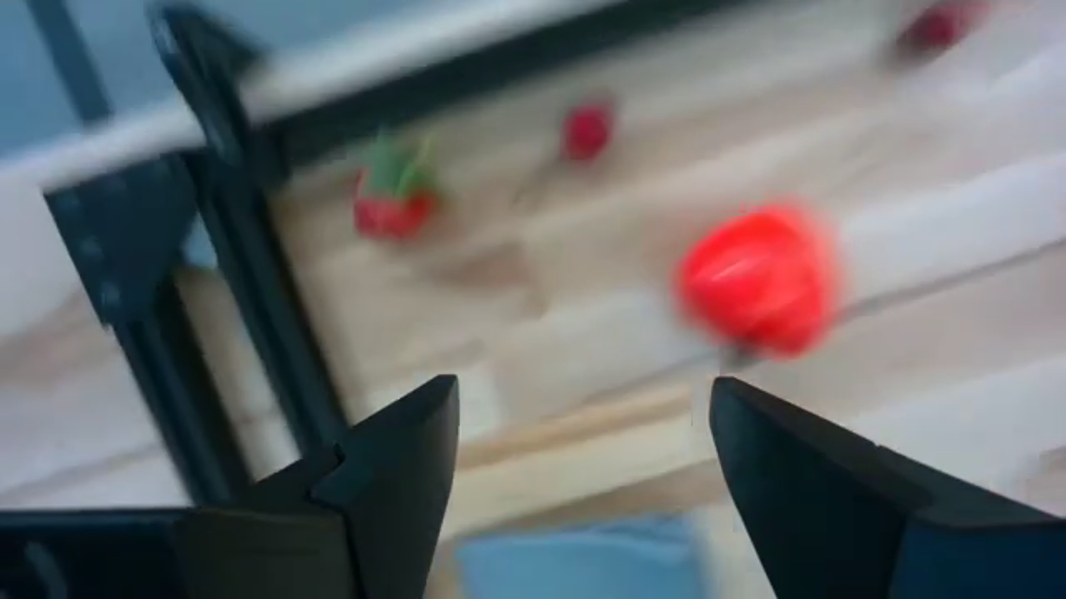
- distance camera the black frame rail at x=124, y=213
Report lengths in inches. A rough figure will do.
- Roughly 9 inches from the viewpoint.
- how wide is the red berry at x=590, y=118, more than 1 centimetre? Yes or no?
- yes
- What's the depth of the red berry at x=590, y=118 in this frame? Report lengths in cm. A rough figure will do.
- Roughly 23 centimetres from the viewpoint.
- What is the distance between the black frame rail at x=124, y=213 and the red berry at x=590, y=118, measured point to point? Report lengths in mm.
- That's roughly 197 millimetres.
